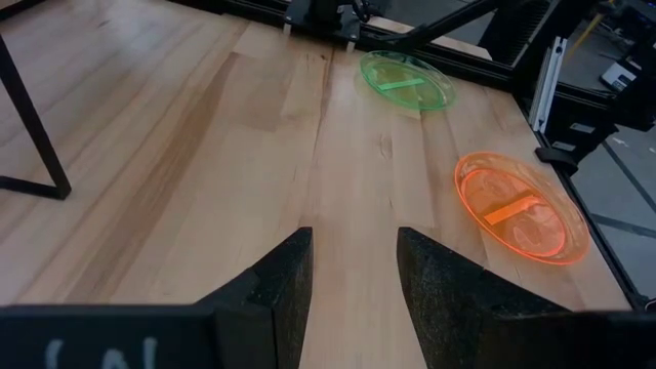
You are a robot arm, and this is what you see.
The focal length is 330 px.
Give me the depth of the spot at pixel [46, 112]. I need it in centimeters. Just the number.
30.9

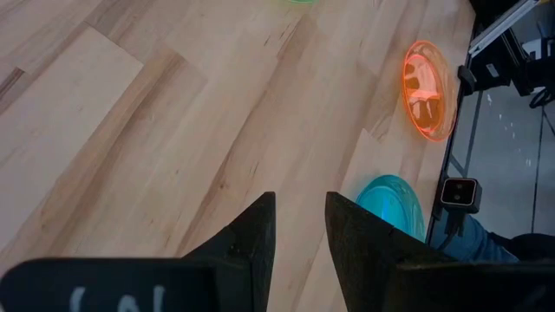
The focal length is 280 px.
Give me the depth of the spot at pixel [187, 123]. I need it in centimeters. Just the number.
23.1

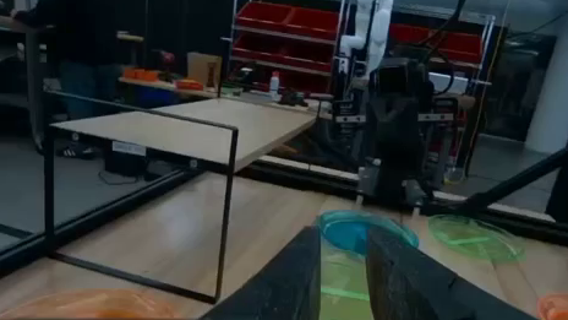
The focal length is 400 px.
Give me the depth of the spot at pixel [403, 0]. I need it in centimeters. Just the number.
399.9

